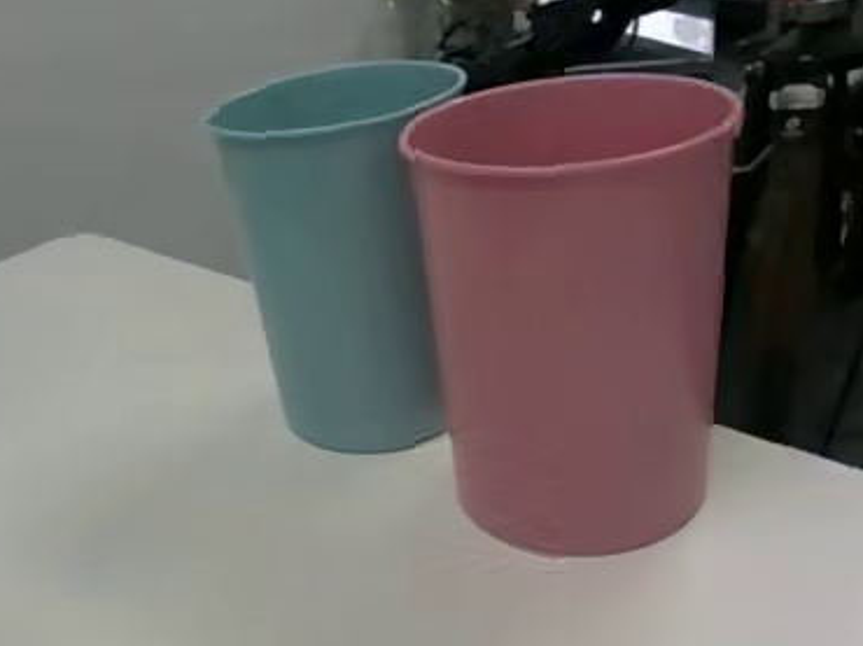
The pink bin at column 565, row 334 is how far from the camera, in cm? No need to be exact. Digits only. 43
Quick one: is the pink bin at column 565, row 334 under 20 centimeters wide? Yes
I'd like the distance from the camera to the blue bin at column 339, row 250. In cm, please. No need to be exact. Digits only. 54
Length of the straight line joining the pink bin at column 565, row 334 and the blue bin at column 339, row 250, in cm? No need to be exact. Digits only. 17
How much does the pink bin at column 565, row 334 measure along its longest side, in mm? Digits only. 268
